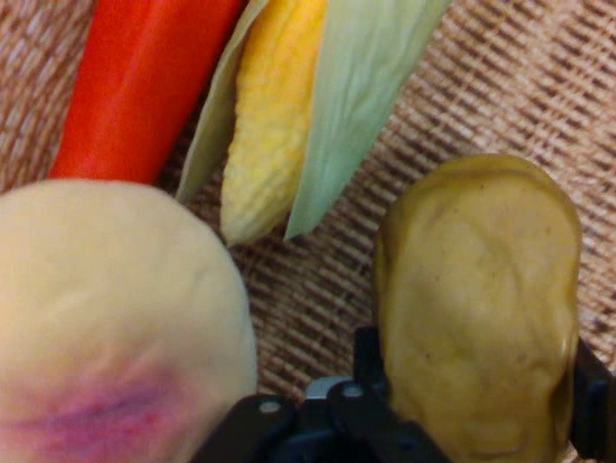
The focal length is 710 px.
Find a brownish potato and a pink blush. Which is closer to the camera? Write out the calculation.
Brownish potato: at (481, 309), depth ≈ 16.9 cm
Pink blush: at (97, 351), depth ≈ 14.6 cm
Comparison: 14.6 < 16.9
Closer: pink blush
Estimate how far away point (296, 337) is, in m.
0.23
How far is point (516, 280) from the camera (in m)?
0.17
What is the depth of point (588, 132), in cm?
23.6
